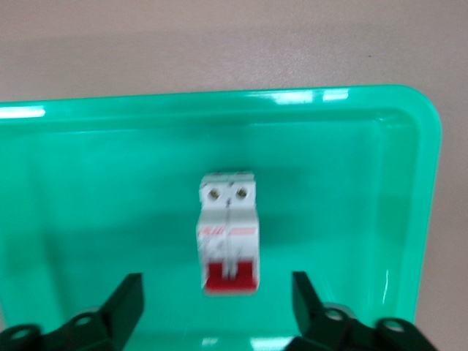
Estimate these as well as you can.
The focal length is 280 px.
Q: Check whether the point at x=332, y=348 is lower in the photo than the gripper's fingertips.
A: yes
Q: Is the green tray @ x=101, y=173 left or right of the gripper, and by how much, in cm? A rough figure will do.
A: left 10cm
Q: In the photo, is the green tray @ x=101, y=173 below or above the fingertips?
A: above
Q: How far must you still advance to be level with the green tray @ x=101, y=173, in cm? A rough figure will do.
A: 7cm
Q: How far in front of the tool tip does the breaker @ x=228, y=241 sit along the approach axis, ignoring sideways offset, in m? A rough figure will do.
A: 0.01m
